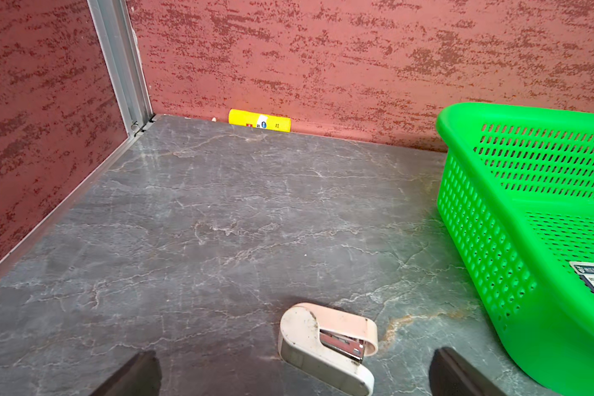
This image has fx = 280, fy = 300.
Query: Would you say the stapler is left or right of the gripper?
Result: Right
Query: Would the gripper have to move left or right to meet the green basket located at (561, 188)?
Result: Right
Query: The stapler: how far in front of the fingers, along the direction the hand points?
Result: 2.6 in
Query: Estimate how much forward motion is left before the fingertips draw level with the green basket.
Result: 9.4 in
